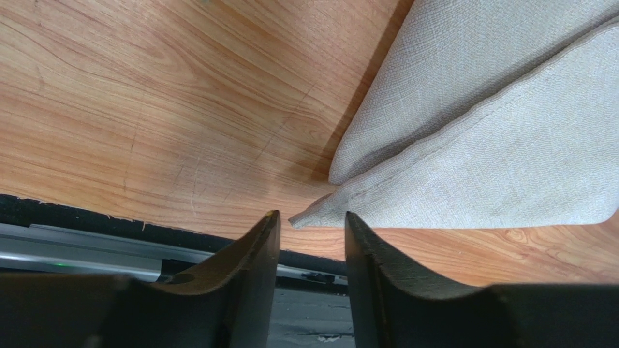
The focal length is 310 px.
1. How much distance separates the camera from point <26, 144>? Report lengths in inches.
4.4
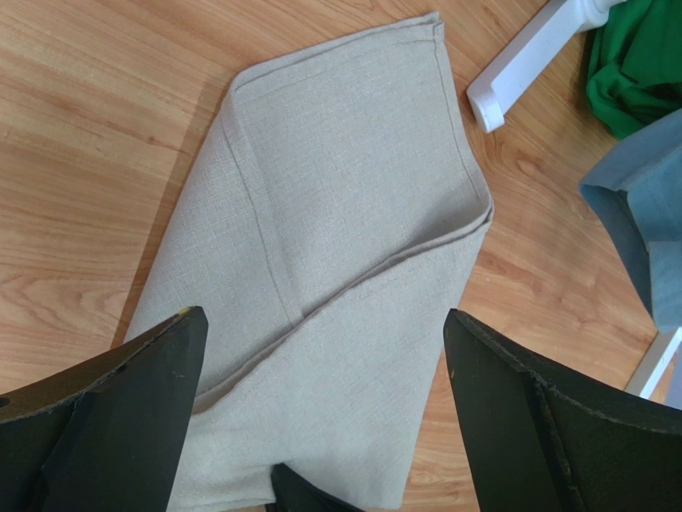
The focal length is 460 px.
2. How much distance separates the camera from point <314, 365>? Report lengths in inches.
11.4
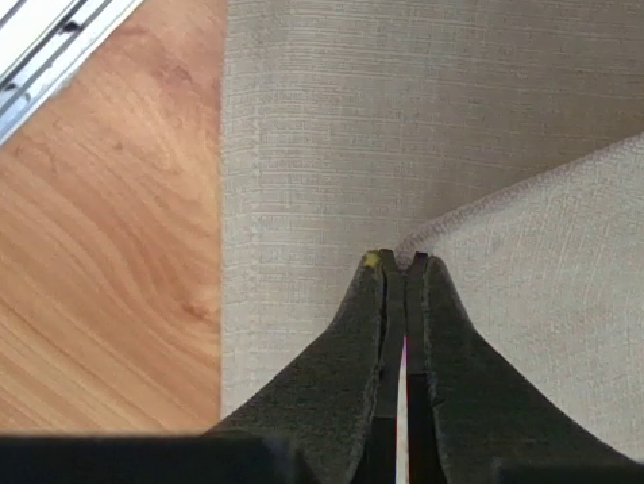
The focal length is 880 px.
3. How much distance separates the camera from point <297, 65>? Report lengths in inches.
7.8
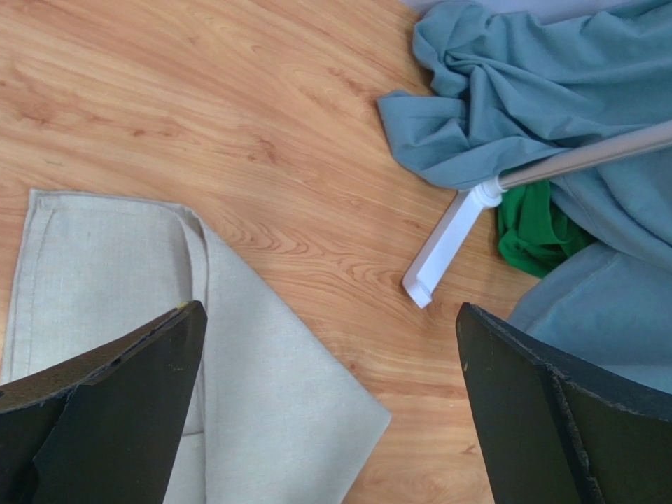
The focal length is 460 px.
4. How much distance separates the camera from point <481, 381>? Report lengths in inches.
4.9
